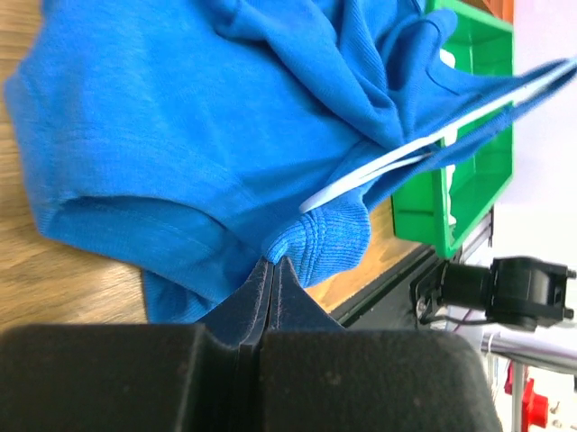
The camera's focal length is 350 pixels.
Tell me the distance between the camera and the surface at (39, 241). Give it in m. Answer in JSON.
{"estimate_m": 0.144}
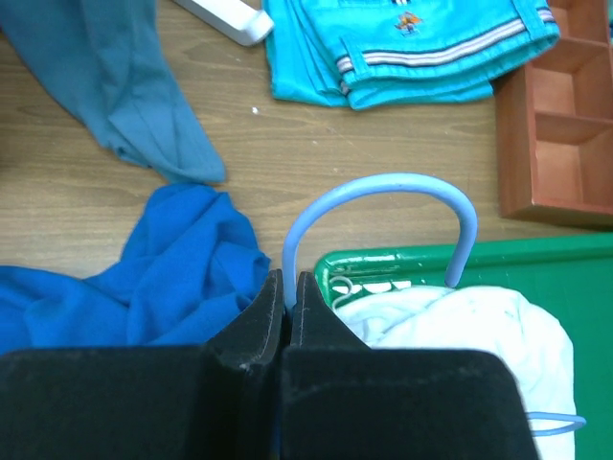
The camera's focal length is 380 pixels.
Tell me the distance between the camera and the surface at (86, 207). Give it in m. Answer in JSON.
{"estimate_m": 0.322}
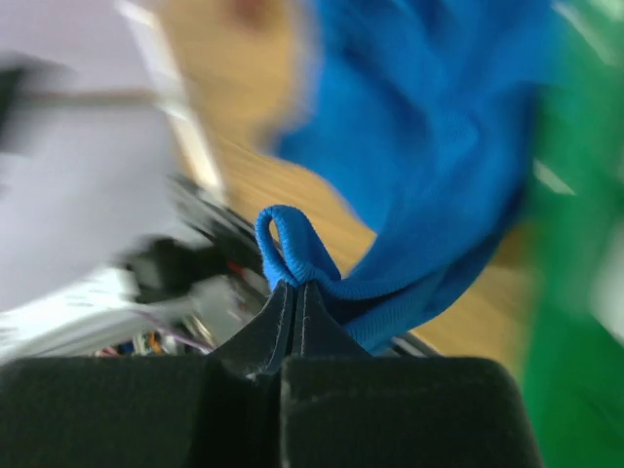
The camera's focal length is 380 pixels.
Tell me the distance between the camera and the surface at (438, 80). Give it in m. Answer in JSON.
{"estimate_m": 0.234}
